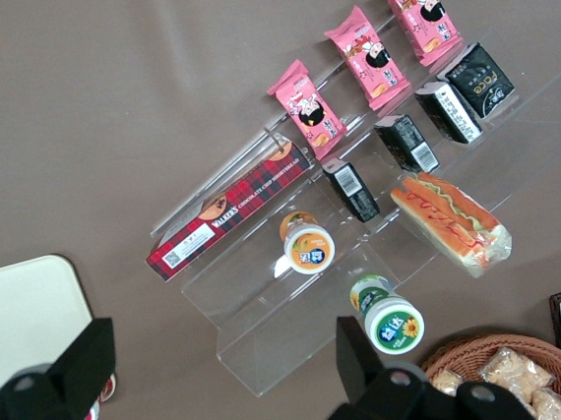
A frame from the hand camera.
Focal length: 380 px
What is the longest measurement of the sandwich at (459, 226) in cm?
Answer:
~12.1 centimetres
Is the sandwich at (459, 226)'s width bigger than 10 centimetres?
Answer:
no
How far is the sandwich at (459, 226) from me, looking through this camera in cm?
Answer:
~35.5 centimetres
